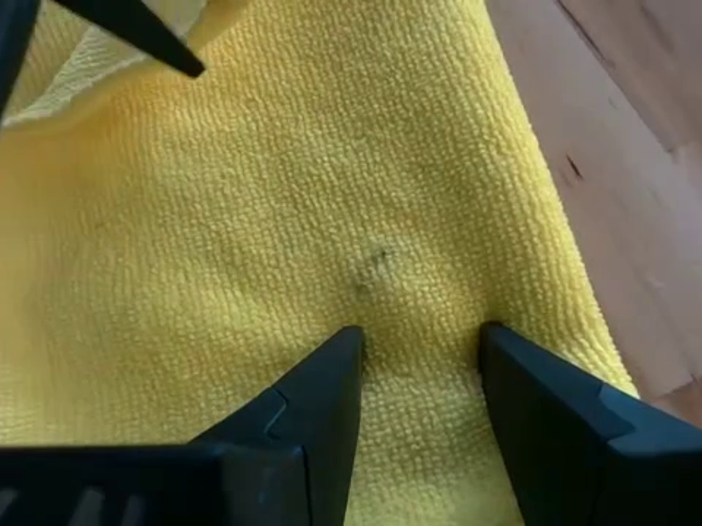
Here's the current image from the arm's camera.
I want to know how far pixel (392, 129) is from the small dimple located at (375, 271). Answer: 3.5 cm
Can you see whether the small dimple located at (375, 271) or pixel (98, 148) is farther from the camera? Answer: pixel (98, 148)
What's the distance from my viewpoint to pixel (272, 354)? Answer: 11.0 cm
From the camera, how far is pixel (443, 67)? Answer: 11.1 cm
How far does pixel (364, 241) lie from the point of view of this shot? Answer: 11.0 cm
